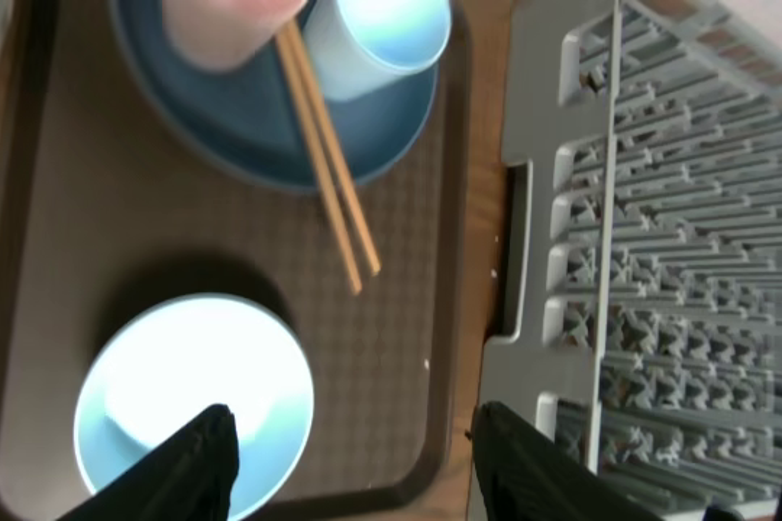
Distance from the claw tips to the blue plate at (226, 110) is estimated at 25 centimetres.
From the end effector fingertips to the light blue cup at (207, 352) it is 20 centimetres.
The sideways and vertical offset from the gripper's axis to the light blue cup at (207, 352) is 8 centimetres left and 10 centimetres down.
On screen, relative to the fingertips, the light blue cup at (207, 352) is higher.
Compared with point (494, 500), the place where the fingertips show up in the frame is higher.
